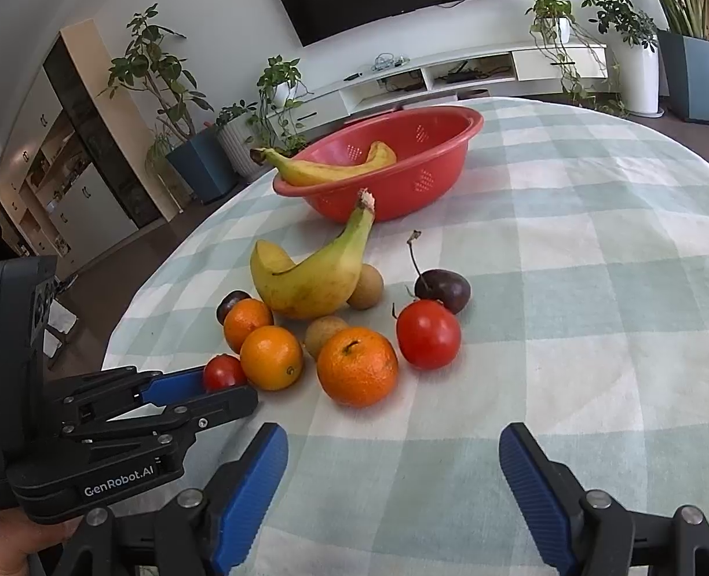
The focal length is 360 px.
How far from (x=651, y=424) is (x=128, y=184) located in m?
3.690

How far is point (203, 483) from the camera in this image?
162 millimetres

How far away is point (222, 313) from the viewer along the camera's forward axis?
0.242 m

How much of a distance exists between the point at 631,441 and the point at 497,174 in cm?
24.6

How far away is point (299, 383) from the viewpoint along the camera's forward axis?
0.192 m

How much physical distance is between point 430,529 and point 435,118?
346 mm

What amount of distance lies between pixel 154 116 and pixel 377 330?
3378mm

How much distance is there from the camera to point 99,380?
172mm

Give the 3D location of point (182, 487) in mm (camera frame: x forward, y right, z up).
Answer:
(166, -105, -111)

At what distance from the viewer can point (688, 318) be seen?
117mm

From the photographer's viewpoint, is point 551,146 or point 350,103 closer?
point 551,146

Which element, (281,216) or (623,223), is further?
(281,216)

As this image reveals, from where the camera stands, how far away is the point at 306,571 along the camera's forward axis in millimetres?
108

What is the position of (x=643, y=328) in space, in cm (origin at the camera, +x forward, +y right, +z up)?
(12.7, 13.6, -1.5)

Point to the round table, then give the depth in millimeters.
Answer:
(621,280), 153 millimeters

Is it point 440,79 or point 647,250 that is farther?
point 440,79

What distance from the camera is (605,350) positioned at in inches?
5.10

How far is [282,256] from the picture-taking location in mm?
257
